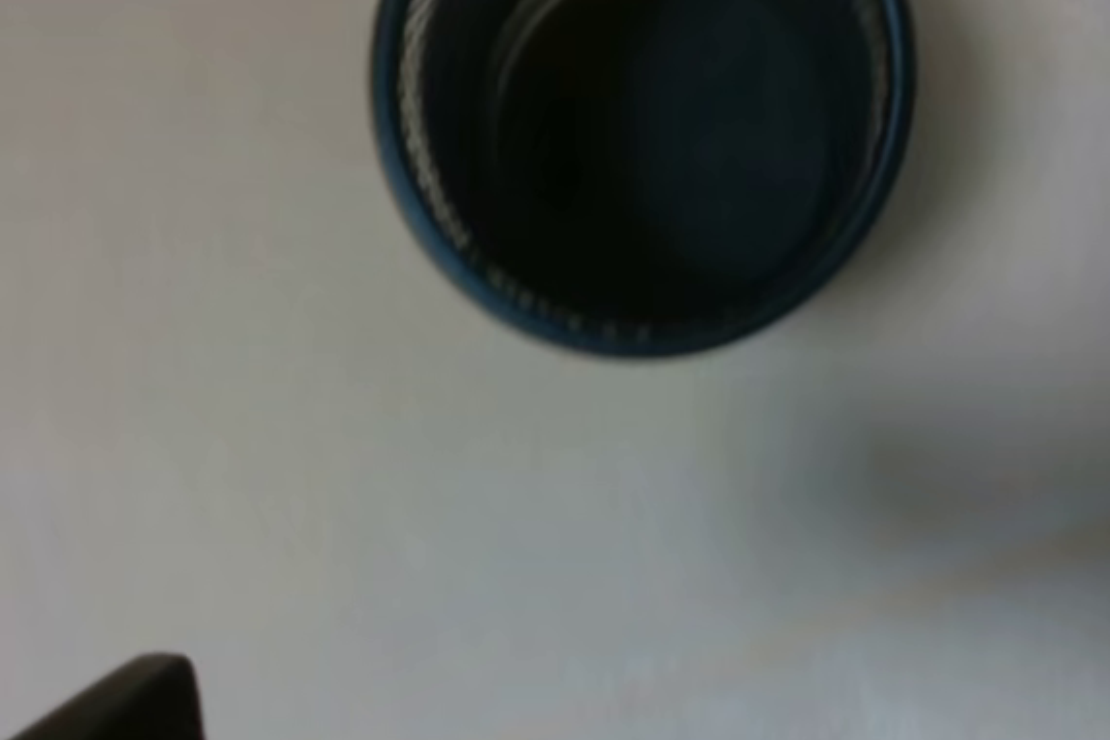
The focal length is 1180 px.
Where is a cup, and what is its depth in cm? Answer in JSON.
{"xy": [642, 148], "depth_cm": 28.5}
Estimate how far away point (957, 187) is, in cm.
28.5
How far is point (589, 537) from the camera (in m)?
0.30
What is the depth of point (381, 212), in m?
0.29
